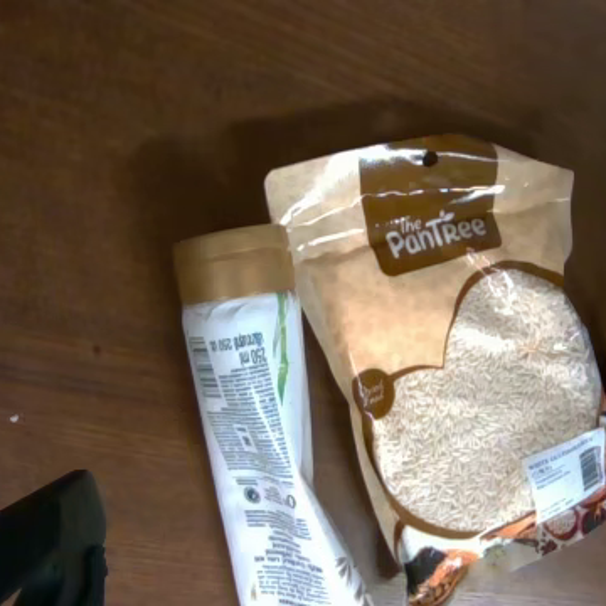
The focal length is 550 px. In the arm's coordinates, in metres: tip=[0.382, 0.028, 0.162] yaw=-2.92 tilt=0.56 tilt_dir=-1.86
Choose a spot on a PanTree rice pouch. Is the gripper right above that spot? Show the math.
PanTree rice pouch: pixel (426, 219)
Spot straight below the gripper: (280, 397)
Offset right in the image ≈ 0.076 m
Offset up in the image ≈ 0.080 m
Image right, in the arm's axes = (cos(yaw), sin(yaw)) = (cos(-2.92), sin(-2.92)) = (-0.976, -0.220)
Image up, in the arm's axes = (-sin(yaw), cos(yaw)) = (0.220, -0.976)
Move = offset right · image right + offset up · image up = 0.076 · (-0.976, -0.220) + 0.080 · (0.220, -0.976) = (-0.057, -0.095) m
Target = tip + move = (0.382, 0.028) + (-0.057, -0.095) = (0.325, -0.067) m
Length of the move = √((-0.057)² + (-0.095)²) = 0.111 m
Lined up (within 0.02 m)? 0.111 ≥ 0.02, so no
